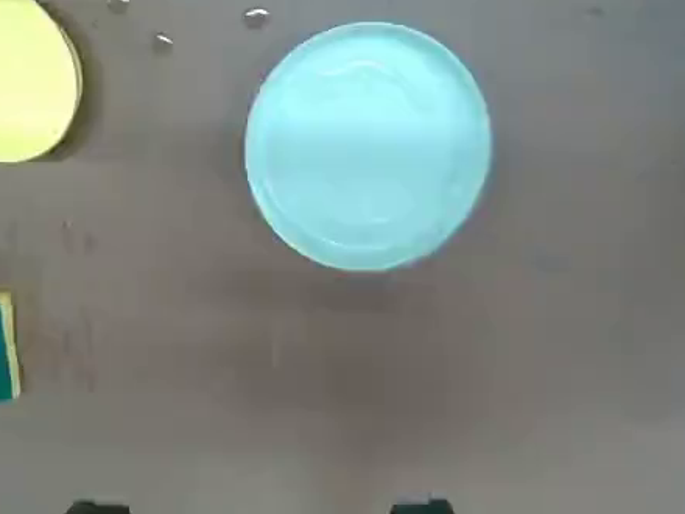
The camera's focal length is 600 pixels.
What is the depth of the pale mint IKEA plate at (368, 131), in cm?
44.6
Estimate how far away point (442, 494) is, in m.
0.616
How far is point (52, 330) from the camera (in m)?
0.547
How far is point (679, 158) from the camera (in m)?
0.467
